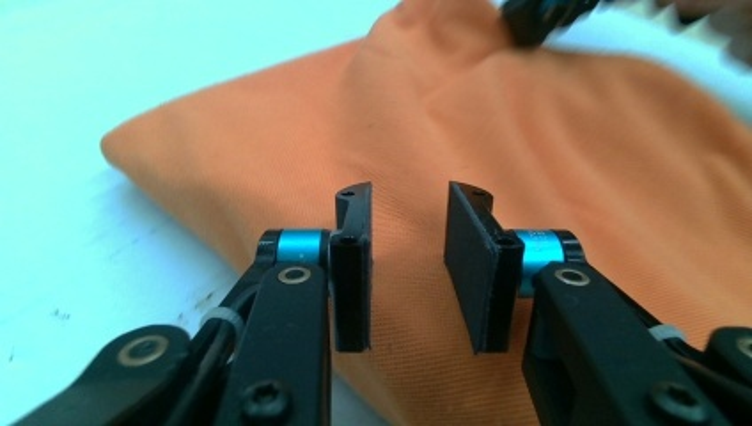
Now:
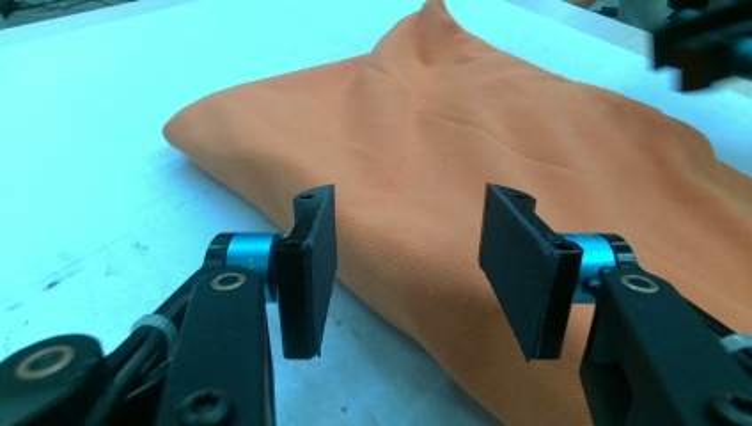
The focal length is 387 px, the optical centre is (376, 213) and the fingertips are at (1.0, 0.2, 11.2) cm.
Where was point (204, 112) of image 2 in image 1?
[158, 125]
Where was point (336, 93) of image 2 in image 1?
[326, 86]
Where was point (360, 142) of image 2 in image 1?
[358, 149]
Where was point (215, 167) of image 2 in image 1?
[166, 197]
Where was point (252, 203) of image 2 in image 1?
[210, 247]
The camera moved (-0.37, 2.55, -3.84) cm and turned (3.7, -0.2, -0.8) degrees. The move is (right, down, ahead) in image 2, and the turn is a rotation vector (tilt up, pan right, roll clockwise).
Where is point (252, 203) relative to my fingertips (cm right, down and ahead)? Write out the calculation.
In image 1: (210, 247)
Lens distortion: small
Corrected for the turn = (210, 247) rotated by (-3.7, 0.2, 0.8) degrees = (210, 270)
Disparity in y = 270 - 203 = 67 px
Pixels from centre = 270 - 213 = 57 px
Depth = (focal length * move down - pixels from centre * move ahead) / disparity = (387 * 2.55 - 57 * (-3.84)) / 67 = (986.85 - (-218.88)) / 67 = 1205.73 / 67 = 18.0 cm
Right of the camera = (x - centre x) * depth / focal length = (252 - 376) * 18.0 / 387 = -5.8 cm
Down from the camera = (y - centre y) * depth / focal length = (203 - 213) * 18.0 / 387 = -0.5 cm
From the fingertips = (right, down, depth) - fingertips = (-5.8, -0.5, 18.0) - (1.0, 0.2, 11.2) = (-6.8, -0.7, 6.8) cm
Is that point where the fingertips would close? no
